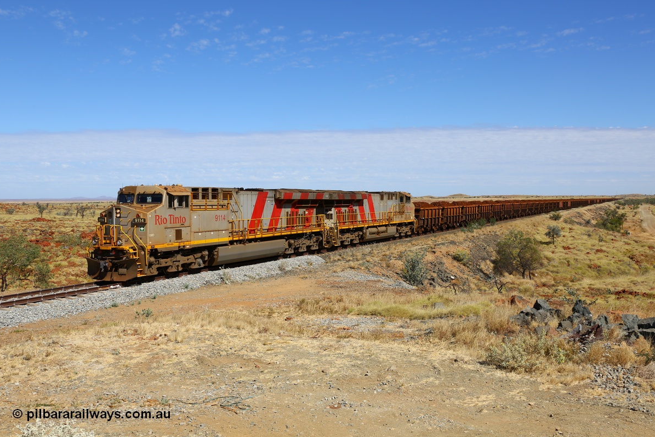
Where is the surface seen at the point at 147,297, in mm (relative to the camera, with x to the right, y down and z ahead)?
(-6803, 2972, 17635)

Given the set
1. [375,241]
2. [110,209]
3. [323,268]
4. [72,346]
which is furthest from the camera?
[375,241]

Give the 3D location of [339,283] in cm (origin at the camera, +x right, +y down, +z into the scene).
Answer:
(56, 311, 2221)

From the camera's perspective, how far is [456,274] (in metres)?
31.4

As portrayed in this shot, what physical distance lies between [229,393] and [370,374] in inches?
108

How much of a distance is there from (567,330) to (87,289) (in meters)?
16.2

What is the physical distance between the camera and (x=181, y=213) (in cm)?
2032

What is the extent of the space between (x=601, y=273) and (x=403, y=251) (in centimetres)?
1917

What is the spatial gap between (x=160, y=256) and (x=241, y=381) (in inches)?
499

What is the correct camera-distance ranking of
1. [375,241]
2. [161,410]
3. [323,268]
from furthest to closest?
1. [375,241]
2. [323,268]
3. [161,410]

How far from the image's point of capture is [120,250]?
18443mm

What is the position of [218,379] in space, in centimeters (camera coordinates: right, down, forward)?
(-206, 307, 888)

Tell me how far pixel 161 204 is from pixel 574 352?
15.7 m

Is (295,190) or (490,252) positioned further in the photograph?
(490,252)

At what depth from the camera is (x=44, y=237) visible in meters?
42.6

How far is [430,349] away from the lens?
35.8ft

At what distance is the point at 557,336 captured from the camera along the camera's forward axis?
1105 cm

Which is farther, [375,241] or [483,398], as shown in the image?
[375,241]

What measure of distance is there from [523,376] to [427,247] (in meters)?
25.2

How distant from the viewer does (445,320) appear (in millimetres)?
13310

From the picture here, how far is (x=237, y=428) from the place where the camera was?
6743mm

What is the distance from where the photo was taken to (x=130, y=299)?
17.2 meters

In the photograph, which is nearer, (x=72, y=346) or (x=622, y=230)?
(x=72, y=346)
